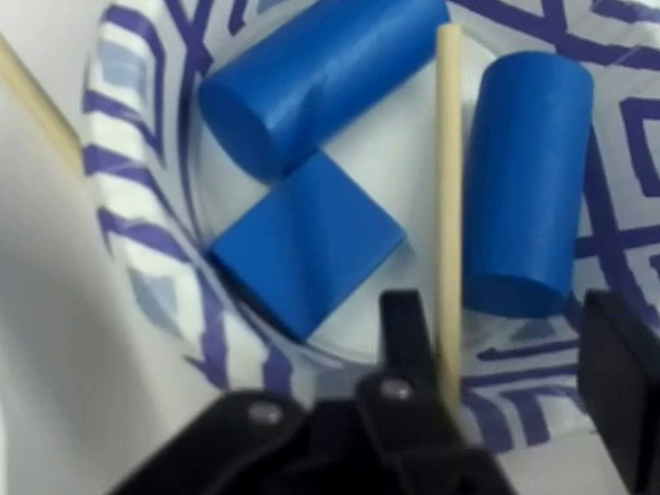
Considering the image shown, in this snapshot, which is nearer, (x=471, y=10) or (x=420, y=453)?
(x=420, y=453)

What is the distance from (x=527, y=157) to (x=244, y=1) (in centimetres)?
7.8

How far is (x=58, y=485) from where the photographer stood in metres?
0.192

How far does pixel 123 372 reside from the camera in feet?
0.667

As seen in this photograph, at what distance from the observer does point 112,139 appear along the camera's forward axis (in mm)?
177

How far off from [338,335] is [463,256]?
35 mm

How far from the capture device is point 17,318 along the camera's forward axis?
201 millimetres

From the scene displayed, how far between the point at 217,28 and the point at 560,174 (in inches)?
3.49

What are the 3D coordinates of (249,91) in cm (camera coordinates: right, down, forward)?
(-1.8, -3.5, 19.8)

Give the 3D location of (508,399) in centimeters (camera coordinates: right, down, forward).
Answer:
(3.7, 3.1, 18.3)

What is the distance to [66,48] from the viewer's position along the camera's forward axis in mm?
225

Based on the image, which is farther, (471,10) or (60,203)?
(471,10)

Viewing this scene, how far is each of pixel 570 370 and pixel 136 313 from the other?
0.100m

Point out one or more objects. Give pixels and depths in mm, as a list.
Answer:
- bowl (135, 115): 180 mm

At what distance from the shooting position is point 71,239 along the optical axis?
8.28 inches

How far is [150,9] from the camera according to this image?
0.188 metres

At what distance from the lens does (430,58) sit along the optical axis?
0.735 ft

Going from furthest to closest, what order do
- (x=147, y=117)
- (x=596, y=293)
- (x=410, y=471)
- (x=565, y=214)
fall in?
(x=565, y=214)
(x=147, y=117)
(x=596, y=293)
(x=410, y=471)
